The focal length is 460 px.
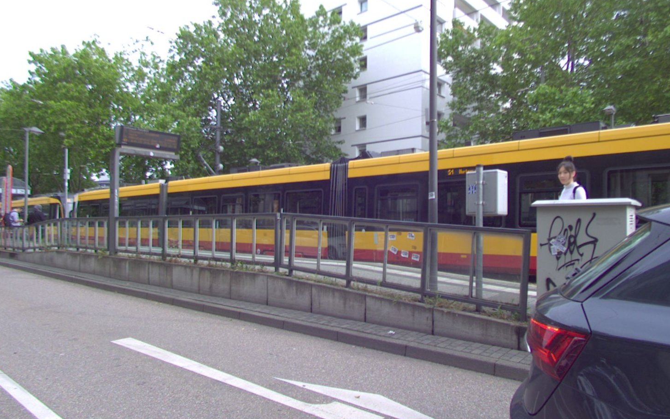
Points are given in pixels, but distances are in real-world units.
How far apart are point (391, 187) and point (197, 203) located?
10384 mm

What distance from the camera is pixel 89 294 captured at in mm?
9870

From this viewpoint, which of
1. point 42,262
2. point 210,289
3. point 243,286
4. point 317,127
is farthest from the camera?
point 317,127

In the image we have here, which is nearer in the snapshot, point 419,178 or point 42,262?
point 419,178

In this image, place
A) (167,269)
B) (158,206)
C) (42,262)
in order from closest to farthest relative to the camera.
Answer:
(167,269) → (42,262) → (158,206)

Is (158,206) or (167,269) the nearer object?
(167,269)

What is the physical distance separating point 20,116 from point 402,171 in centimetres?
5127

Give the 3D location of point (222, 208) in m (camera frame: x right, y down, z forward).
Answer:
(-4.49, -0.05, 18.52)

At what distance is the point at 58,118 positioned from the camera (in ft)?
133

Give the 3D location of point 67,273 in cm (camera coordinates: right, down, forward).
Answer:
(-734, 170, 1275)

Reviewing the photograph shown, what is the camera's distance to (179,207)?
83.8 ft

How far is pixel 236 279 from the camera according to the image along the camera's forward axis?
25.5 feet

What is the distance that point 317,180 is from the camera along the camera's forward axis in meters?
14.8

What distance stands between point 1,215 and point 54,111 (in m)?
27.0

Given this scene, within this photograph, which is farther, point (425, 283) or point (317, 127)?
point (317, 127)

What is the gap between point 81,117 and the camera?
4029 cm

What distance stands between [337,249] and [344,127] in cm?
3208

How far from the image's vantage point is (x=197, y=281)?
8607mm

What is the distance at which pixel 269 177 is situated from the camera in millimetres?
16541

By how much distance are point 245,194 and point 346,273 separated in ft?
36.0

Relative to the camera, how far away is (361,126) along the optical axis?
4443 cm

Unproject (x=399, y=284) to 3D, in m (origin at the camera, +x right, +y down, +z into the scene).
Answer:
(0.81, 0.90, 5.70)

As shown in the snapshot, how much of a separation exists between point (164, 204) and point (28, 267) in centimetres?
773
